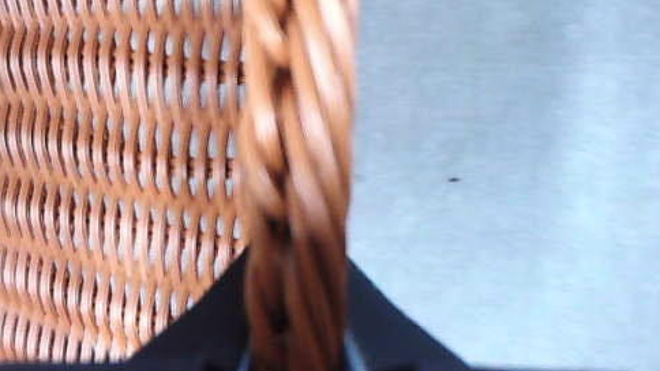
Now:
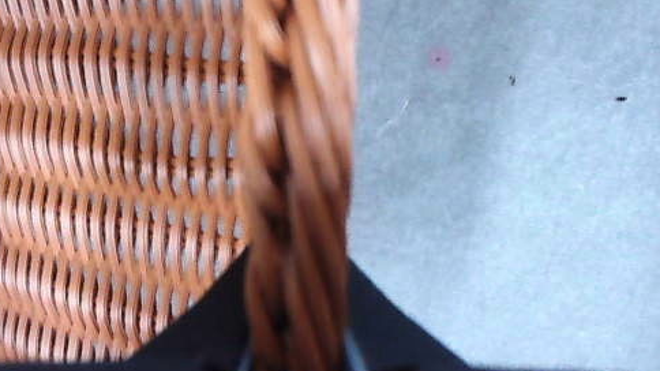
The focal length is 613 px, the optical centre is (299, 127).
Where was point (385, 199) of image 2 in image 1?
hidden
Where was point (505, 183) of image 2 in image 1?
[370, 267]
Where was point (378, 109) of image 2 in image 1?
hidden
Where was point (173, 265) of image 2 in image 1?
moved
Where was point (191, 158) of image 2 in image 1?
moved
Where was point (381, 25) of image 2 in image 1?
hidden
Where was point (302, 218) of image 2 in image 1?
moved
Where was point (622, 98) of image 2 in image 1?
[456, 179]
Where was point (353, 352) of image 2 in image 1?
on the gripper
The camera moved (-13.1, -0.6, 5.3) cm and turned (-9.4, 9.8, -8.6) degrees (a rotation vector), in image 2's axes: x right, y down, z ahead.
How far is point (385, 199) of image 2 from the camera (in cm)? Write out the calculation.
In image 1: hidden, so can't triangulate
Depth ≈ 30.7 cm
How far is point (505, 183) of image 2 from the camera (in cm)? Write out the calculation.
In image 1: (370, 267)
Lens distortion: small
Without the rotation = (370, 267) rotated by (9.4, -9.8, 8.6) degrees = (251, 165)
Parallax in x = 251 - 505 = -254 px
Pixels from centre = 251 - 299 = -48 px
Depth = (focal length · move right - pixels from centre · move ahead) / parallax = (613 · (-13.1) - (-48) · 5.3) / (-254) = (-8030.3 - (-254.4)) / (-254) = -7775.9 / (-254) = 30.6 cm
